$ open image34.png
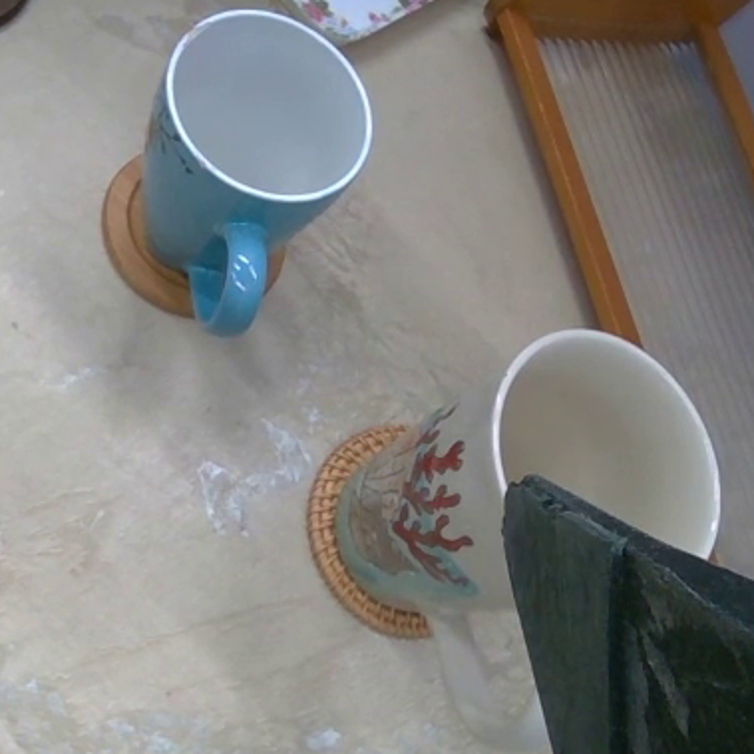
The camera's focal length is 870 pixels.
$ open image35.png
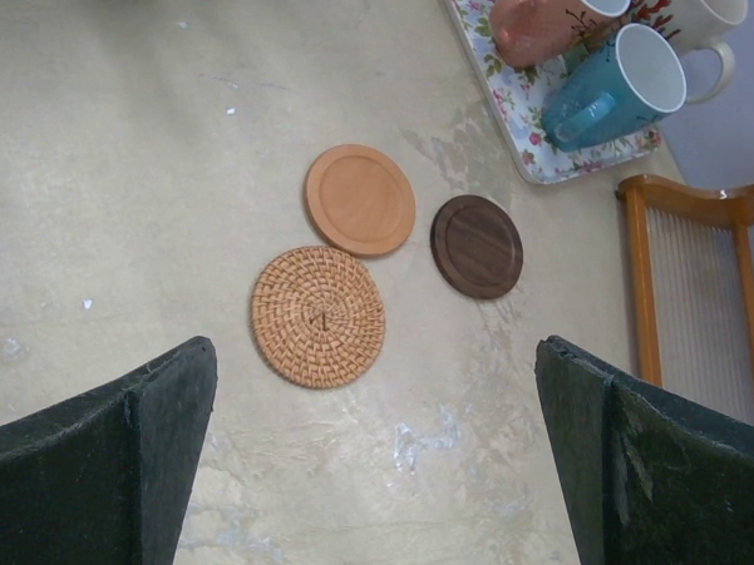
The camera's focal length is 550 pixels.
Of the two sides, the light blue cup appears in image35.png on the right.
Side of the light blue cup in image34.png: left.
